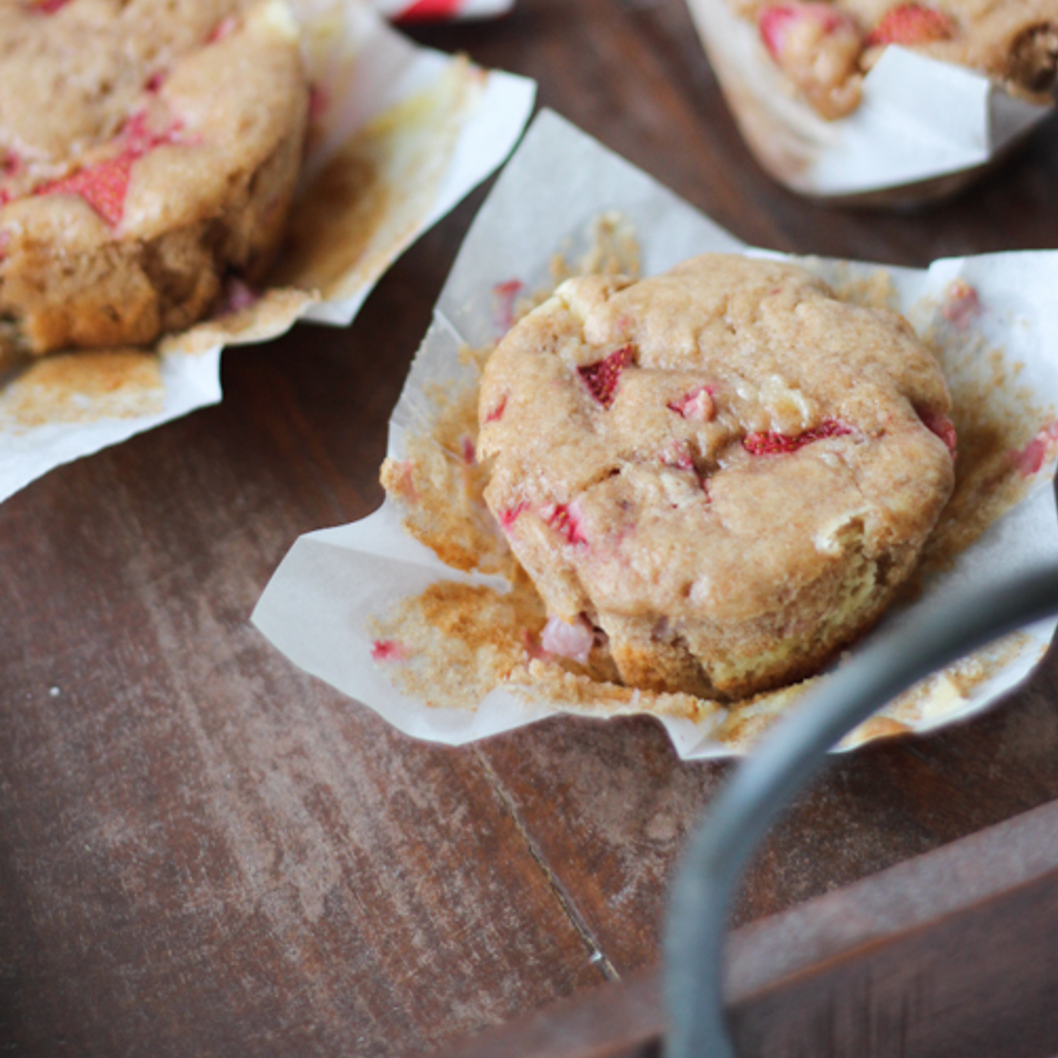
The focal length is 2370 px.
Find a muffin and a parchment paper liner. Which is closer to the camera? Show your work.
Muffin: pixel (715, 471), depth: about 35.1 cm
Parchment paper liner: pixel (525, 245), depth: about 39.2 cm
Comparison: 35.1 < 39.2
Closer: muffin
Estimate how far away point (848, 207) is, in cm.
42.3
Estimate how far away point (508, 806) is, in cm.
35.0
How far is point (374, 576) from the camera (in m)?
0.355
